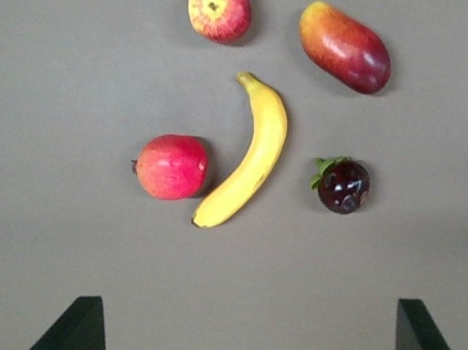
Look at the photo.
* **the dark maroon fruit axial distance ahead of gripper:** 37.2 centimeters
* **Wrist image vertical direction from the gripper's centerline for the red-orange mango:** up
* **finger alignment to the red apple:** left by 5.6 centimeters; up by 16.6 centimeters
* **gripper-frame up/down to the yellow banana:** up by 0.5 centimeters
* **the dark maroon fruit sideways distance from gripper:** right by 7.5 centimeters
